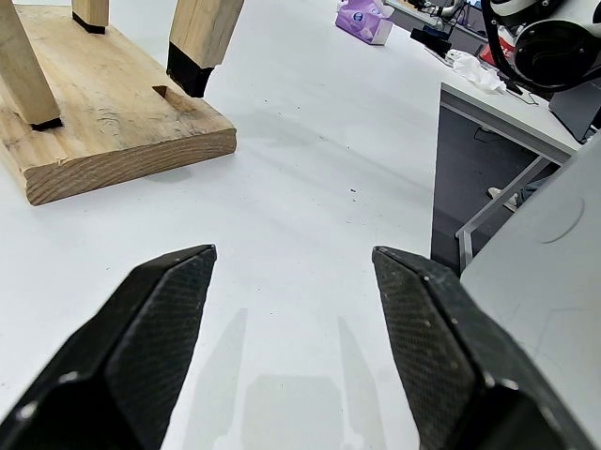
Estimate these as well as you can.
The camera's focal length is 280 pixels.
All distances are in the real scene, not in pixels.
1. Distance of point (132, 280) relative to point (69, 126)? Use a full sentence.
As the crow flies, point (69, 126) to point (132, 280) is 15.9 centimeters.
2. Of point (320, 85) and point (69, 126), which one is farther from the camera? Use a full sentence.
Seen from the camera, of point (69, 126) and point (320, 85) the further one is point (320, 85).
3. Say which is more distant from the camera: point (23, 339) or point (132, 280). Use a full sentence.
As for point (23, 339) and point (132, 280), the farther away is point (23, 339).
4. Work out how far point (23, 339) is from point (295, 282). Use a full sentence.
As the crow flies, point (23, 339) to point (295, 282) is 12.7 centimeters.
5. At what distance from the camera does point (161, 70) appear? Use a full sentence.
Point (161, 70) lies at roughly 24.6 centimeters from the camera.
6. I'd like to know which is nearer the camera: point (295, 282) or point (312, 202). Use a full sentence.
Looking at point (295, 282) and point (312, 202), the camera sits closer to point (295, 282).
